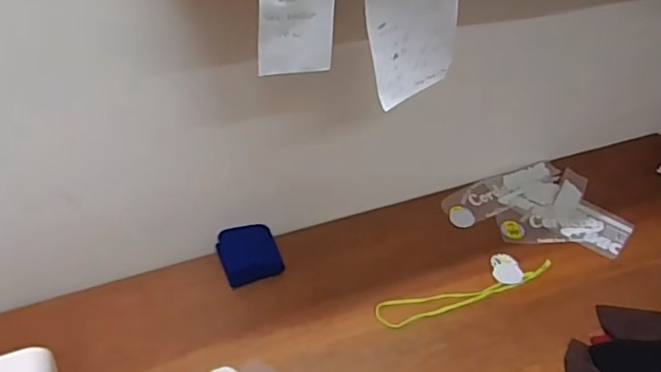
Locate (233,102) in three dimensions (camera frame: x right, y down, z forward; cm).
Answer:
(-18.1, -15.6, 105.1)

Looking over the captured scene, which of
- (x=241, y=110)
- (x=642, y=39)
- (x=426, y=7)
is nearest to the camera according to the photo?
(x=426, y=7)

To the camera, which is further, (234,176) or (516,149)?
(516,149)

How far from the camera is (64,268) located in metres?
1.060

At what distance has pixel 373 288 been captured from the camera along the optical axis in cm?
106.4

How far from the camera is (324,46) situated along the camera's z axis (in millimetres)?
582

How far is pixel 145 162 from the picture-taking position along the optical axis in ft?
3.410

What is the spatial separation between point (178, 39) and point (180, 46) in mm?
11

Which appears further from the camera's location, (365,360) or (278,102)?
(278,102)

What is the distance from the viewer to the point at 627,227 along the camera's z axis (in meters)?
1.168

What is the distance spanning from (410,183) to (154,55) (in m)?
0.596

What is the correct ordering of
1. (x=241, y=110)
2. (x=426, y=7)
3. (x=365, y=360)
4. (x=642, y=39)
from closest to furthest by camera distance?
1. (x=426, y=7)
2. (x=365, y=360)
3. (x=241, y=110)
4. (x=642, y=39)

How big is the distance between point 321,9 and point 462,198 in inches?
30.81

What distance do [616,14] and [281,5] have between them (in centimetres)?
107.1

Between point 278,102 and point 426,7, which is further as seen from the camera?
point 278,102

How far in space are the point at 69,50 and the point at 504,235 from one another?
2.930 feet

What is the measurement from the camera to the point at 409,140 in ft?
4.014

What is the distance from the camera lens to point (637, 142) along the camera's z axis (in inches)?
57.17

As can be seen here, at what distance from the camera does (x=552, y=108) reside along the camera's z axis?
133.5 centimetres

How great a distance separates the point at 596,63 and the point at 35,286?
1.329 metres

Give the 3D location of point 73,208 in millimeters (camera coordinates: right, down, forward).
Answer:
(-452, 39, 1010)

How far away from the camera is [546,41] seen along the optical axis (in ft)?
4.227

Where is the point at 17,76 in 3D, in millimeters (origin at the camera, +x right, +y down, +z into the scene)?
(-490, -173, 906)
